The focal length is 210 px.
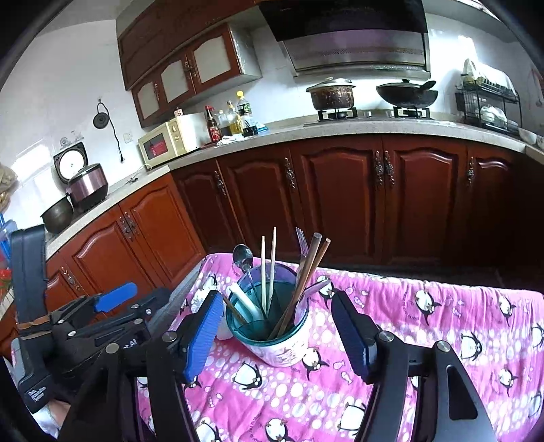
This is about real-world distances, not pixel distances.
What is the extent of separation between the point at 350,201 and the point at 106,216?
1196 mm

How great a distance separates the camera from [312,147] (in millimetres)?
808

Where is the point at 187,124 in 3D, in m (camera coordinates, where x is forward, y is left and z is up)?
(1.219, 0.604, 0.826)

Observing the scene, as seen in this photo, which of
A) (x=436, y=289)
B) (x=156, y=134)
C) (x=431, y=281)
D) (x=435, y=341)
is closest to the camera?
(x=435, y=341)

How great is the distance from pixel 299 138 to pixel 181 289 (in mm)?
1166

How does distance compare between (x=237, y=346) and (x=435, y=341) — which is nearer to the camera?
(x=435, y=341)

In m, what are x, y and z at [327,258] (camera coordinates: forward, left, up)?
(1.138, -0.296, -0.093)

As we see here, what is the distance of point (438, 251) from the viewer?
821mm

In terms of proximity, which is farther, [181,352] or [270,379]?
[270,379]

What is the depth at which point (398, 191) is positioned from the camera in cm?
76.5

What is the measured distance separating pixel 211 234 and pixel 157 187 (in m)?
0.481

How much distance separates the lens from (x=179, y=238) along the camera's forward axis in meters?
1.283

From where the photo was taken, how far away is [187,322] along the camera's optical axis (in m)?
0.093

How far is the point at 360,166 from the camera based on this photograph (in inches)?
30.57

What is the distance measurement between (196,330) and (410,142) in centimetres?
89.4

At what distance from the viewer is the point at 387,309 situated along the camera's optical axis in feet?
1.028

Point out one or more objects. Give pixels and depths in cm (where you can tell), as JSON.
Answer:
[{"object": "fork", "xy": [300, 240]}, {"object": "pink penguin cloth", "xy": [424, 343]}, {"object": "metal spoon", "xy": [242, 255], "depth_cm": 28.9}, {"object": "white spoon", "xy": [243, 301], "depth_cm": 31.0}]

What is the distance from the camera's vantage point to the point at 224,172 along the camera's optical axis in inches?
40.98
